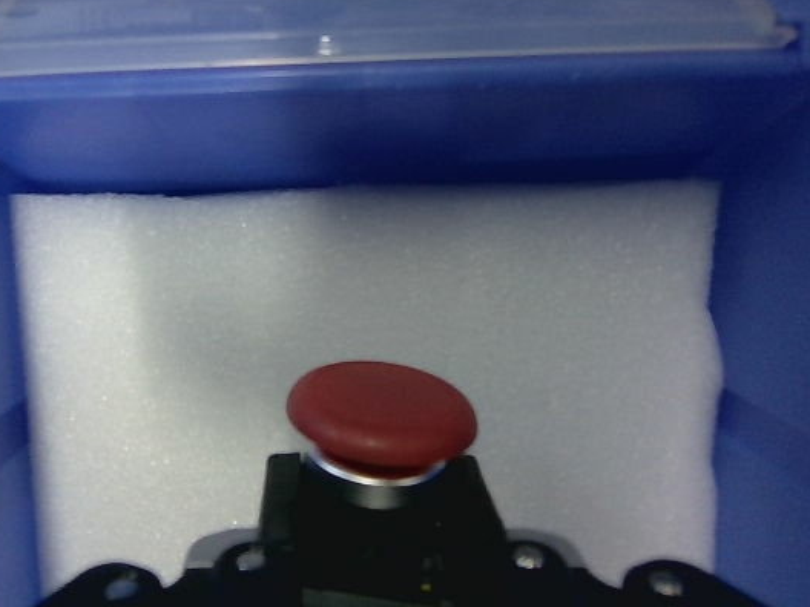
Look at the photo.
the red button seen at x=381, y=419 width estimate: 37 millimeters.
